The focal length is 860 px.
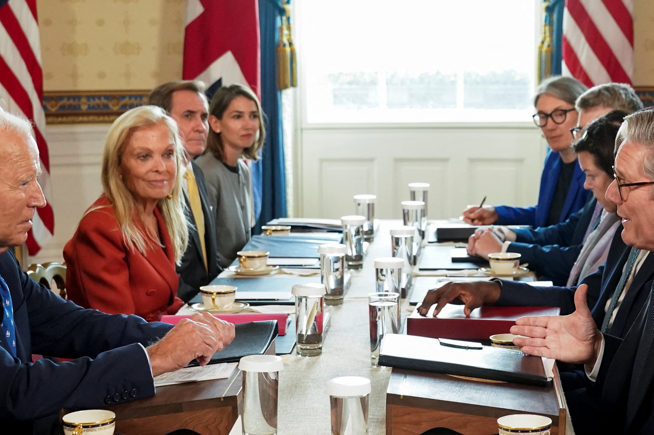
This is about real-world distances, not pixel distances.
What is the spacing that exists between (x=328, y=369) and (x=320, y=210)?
428 centimetres

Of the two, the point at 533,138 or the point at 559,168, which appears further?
the point at 533,138

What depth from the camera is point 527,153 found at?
5.94m

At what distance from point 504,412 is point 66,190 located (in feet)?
16.1

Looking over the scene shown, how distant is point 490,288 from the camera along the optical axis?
2.39 m

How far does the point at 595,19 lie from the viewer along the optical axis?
533cm

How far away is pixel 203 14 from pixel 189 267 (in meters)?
2.68

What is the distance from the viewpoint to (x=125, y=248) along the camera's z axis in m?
2.64

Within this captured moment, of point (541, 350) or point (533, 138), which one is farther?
point (533, 138)

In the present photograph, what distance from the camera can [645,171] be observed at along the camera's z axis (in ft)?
5.50

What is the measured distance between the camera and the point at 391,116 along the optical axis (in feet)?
20.2

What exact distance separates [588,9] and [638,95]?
0.72 meters

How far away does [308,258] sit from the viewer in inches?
130

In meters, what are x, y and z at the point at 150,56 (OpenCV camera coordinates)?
(-1.21, -1.10, 5.85)

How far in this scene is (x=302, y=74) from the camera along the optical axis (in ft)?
20.1

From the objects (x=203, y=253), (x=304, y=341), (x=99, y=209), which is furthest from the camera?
(x=203, y=253)

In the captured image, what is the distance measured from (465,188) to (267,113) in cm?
148

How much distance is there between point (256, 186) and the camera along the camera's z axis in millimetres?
5641

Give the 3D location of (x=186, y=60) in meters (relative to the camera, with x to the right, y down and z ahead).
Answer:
(-0.92, -1.02, 5.59)

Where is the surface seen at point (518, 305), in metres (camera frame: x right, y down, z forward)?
(0.54, 0.25, 2.42)

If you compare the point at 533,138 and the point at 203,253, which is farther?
the point at 533,138

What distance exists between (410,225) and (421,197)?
1.10 ft

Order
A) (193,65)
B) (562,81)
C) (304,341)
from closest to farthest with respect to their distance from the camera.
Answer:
(304,341)
(562,81)
(193,65)
